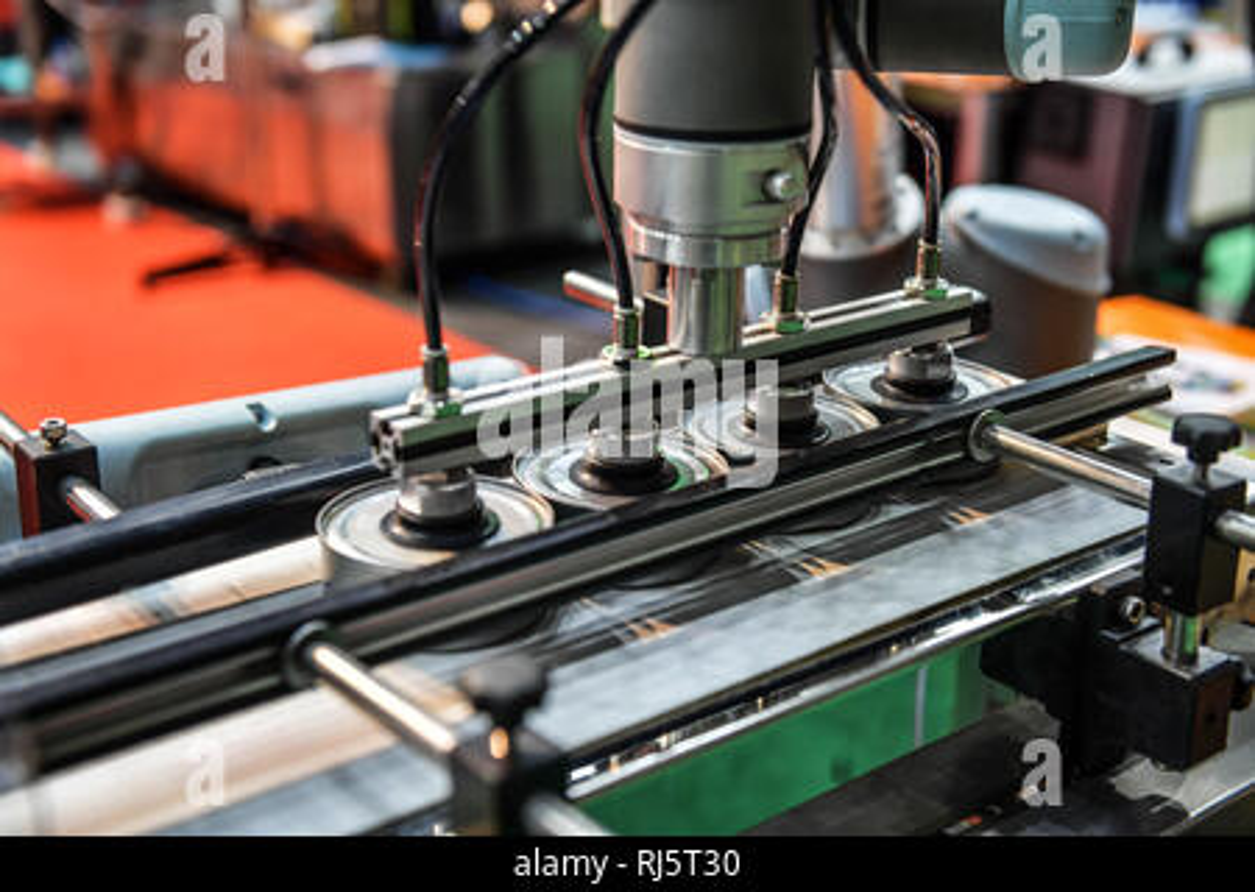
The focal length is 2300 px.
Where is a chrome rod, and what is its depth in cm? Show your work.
Position in the image: (1069, 464)
Endpoints: (983, 433), (1150, 491)
Span in the image = √((1150 − 983)² + (491 − 433)²) = 177 px
Physical span ≈ 6.8 cm
Depth = focal length × physical span / span in the image = 2300 × 6.8 / 177 = 88.4 cm
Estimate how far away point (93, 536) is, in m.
0.83
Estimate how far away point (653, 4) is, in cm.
78.3
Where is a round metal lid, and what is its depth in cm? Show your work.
Position in the image: (391, 556)
Endpoints: (322, 539), (550, 508)
Span in the image = √((550 − 322)² + (539 − 508)²) = 230 px
Physical span ≈ 8.6 cm
Depth = focal length × physical span / span in the image = 2300 × 8.6 / 230 = 86.0 cm
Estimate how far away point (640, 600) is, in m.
0.86
